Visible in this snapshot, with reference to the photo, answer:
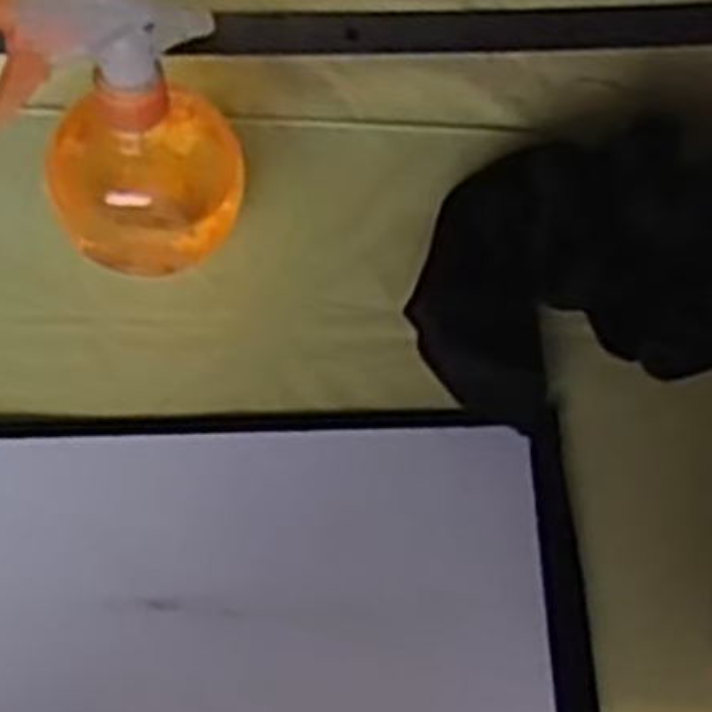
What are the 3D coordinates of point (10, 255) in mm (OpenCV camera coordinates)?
(-168, -48, 618)

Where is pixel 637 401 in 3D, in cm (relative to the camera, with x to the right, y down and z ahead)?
(13.0, 2.1, 59.3)

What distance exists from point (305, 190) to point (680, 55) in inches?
8.59

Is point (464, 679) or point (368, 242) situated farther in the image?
point (368, 242)

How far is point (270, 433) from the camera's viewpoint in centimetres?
57.4

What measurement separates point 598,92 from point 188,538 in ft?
1.064

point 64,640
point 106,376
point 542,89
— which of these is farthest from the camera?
point 542,89

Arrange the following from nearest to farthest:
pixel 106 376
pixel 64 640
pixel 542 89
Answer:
pixel 64 640 → pixel 106 376 → pixel 542 89

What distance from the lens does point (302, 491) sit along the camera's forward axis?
0.562 m

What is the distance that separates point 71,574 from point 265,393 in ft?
0.403

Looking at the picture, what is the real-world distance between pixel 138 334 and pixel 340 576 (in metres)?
0.153

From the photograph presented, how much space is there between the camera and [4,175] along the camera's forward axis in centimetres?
64.0

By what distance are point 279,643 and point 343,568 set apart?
0.043 m

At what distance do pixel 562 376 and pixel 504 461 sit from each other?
5.3cm

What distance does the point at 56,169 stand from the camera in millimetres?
575

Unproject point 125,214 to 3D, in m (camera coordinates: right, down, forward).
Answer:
(-0.102, -0.062, 0.565)

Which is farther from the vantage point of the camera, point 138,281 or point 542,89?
point 542,89

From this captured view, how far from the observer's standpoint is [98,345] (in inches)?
23.54

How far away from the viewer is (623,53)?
0.695 meters

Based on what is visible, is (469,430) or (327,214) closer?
(469,430)

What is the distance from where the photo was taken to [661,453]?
1.933ft

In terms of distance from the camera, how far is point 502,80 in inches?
26.71

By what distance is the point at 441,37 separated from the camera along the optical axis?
69.6 centimetres
